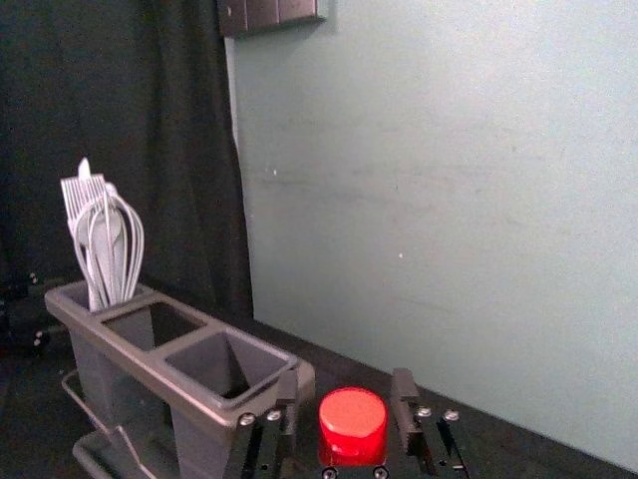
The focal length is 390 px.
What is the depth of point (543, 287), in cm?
61.4
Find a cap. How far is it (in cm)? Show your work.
Position in the image: (352, 425)
Edges: (319, 429), (387, 429)
Apparent span = 387 - 319 = 68 px
Actual span ~ 2.8 cm
Distance from the camera = focal length * actual span / apparent span = 390 * 2.8 / 68 = 16.1 cm
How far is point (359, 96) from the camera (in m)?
0.72
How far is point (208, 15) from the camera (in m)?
0.81
